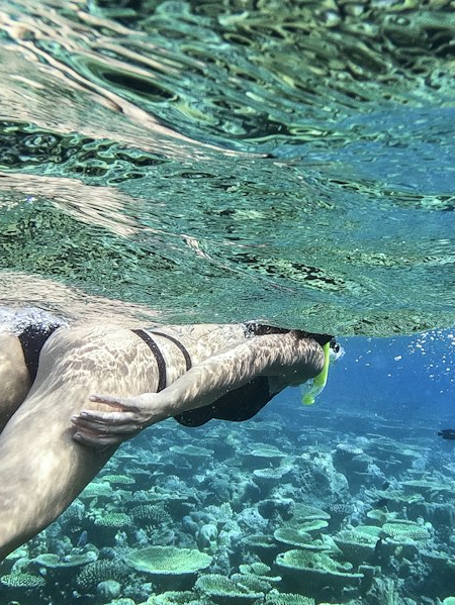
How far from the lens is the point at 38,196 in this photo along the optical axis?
297 inches

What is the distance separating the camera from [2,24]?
4614mm

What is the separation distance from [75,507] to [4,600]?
4334 mm

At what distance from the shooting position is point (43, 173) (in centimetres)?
701

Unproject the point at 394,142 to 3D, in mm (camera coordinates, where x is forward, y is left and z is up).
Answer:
(6069, -1803, 1690)

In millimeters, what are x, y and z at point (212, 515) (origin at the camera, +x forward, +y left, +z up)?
(12734, 295, -4832)

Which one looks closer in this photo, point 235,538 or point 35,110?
point 35,110

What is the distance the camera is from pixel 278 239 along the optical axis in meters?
9.00

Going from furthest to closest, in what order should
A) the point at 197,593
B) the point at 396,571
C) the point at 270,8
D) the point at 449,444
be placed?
the point at 449,444
the point at 396,571
the point at 197,593
the point at 270,8

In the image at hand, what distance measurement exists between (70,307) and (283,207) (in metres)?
7.19

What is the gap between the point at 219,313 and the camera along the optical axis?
14306mm

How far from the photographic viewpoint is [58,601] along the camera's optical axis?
26.3 ft

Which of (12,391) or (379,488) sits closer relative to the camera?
(12,391)

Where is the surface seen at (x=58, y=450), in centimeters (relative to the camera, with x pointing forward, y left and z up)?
(370, 108, -97)

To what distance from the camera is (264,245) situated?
9293 mm

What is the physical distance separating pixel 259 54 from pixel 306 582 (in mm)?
7712

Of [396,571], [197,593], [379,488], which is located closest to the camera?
[197,593]

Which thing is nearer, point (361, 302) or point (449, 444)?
point (361, 302)

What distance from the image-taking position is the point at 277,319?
14.8m

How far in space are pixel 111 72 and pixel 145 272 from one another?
5766mm

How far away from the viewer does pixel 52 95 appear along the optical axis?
549cm

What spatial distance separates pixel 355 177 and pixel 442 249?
340 centimetres

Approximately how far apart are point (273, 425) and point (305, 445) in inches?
230
